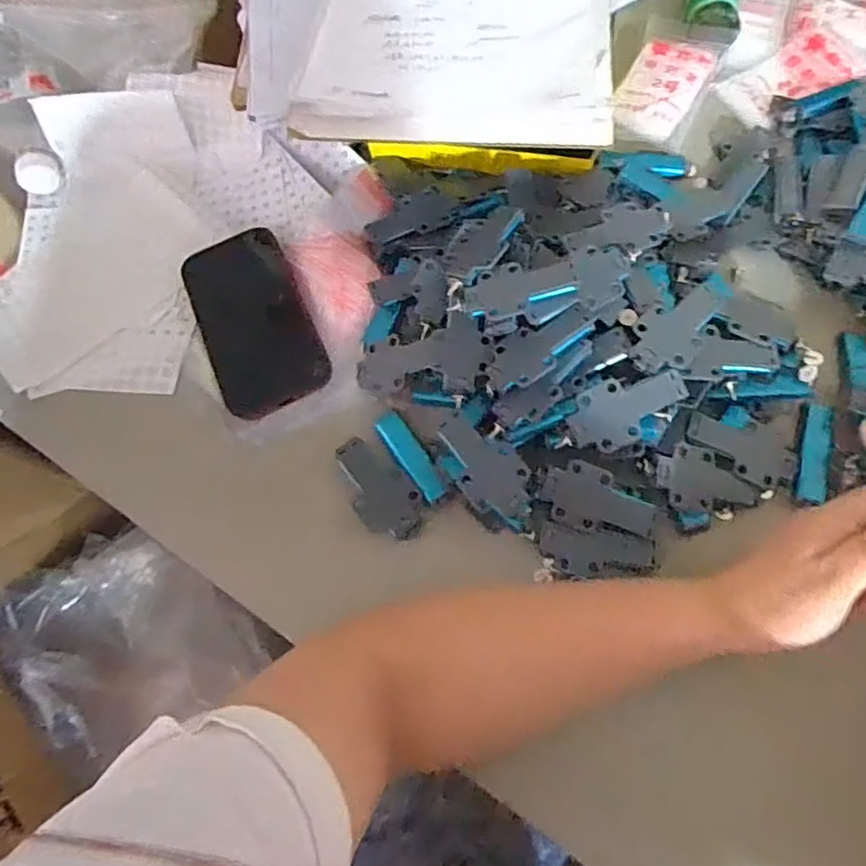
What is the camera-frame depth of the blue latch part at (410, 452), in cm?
43.4
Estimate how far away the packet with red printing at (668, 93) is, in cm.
58.7
